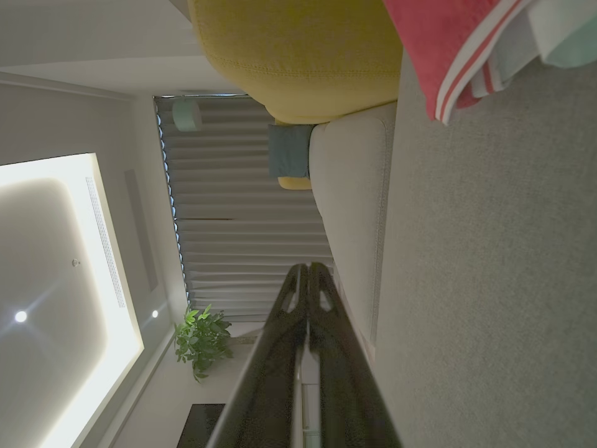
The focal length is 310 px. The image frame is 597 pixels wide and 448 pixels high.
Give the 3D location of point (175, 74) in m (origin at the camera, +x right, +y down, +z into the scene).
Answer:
(-0.862, -1.049, 2.249)

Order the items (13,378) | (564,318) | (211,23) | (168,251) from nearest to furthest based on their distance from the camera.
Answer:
(564,318) < (211,23) < (13,378) < (168,251)

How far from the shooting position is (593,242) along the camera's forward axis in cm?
12.1

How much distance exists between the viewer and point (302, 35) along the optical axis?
478 millimetres

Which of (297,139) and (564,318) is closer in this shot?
(564,318)

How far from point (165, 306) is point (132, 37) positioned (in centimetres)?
348.0

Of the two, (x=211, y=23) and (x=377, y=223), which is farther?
(x=377, y=223)

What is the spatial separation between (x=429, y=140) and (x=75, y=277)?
3.281 meters

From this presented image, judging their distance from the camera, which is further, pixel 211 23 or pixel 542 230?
pixel 211 23

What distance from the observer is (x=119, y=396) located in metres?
3.026

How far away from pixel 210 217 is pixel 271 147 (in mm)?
1532

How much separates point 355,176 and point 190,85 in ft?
8.451

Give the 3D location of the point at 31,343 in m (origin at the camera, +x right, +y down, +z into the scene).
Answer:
(-2.015, 0.894, 2.229)

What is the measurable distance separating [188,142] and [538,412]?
13.134 ft

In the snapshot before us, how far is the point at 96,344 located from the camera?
292.7 cm

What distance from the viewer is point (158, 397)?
10.221 ft

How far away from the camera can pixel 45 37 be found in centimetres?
170.1

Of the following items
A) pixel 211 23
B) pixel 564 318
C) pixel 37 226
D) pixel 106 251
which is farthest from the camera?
pixel 106 251

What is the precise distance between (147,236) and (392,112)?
12.917 ft

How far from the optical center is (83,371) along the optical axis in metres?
2.731

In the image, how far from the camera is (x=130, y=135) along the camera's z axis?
11.805ft

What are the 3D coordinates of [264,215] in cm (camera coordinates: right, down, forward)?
(-42.9, -10.2, 394.0)

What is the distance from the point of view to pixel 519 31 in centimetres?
13.1
